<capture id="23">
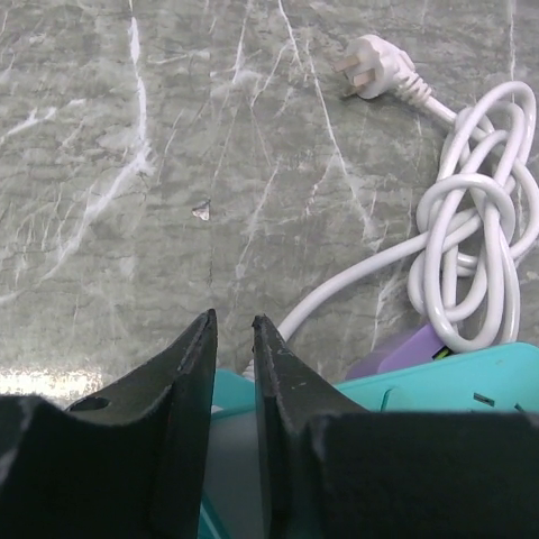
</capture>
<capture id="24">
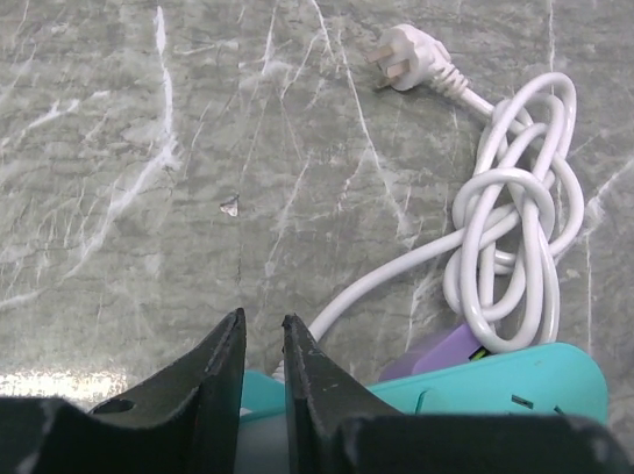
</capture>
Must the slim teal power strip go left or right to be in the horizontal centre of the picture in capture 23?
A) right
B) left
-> B) left
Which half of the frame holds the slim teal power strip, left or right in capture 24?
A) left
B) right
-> B) right
